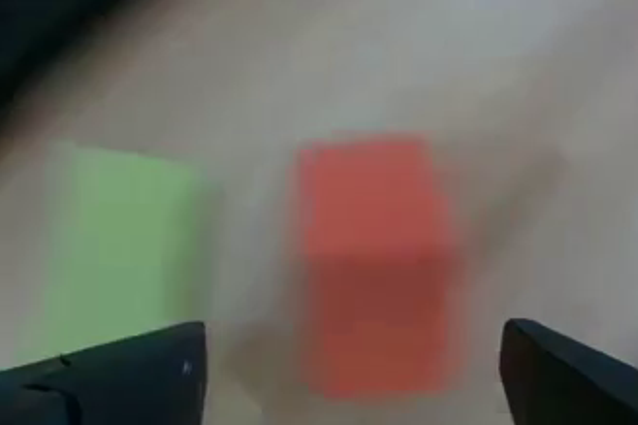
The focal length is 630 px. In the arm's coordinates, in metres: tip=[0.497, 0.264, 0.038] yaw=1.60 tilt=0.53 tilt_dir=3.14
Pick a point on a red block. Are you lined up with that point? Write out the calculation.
Red block: pixel (375, 264)
Spot straight below the gripper: (345, 352)
Error right in the image ≈ 0.007 m
Error up in the image ≈ 0.018 m
Image right, in the arm's axes = (cos(yaw), sin(yaw)) = (cos(1.60), sin(1.60)) = (-0.029, 1.000)
Image up, in the arm's axes = (-sin(yaw), cos(yaw)) = (-1.000, -0.029)
Move = error right * image right + error up * image up = 0.007 * (-0.029, 1.000) + 0.018 * (-1.000, -0.029) = (-0.018, 0.006) m
Goal = tip + move = (0.497, 0.264) + (-0.018, 0.006) = (0.479, 0.270) m
Length of the move = sqrt((-0.018)^2 + 0.006^2) = 0.019 m
Lined up (within 0.02 m)? 0.019 < 0.02, so yes
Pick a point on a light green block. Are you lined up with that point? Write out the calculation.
Light green block: pixel (125, 255)
Spot straight below the gripper: (345, 352)
Error right in the image ≈ -0.049 m
Error up in the image ≈ 0.022 m
Image right, in the arm's axes = (cos(yaw), sin(yaw)) = (cos(1.60), sin(1.60)) = (-0.029, 1.000)
Image up, in the arm's axes = (-sin(yaw), cos(yaw)) = (-1.000, -0.029)
Move = error right * image right + error up * image up = -0.049 * (-0.029, 1.000) + 0.022 * (-1.000, -0.029) = (-0.021, -0.050) m
Goal = tip + move = (0.497, 0.264) + (-0.021, -0.050) = (0.476, 0.214) m
Length of the move = sqrt((-0.021)^2 + (-0.050)^2) = 0.054 m
Lined up (within 0.02 m)? 0.054 >= 0.02, so no
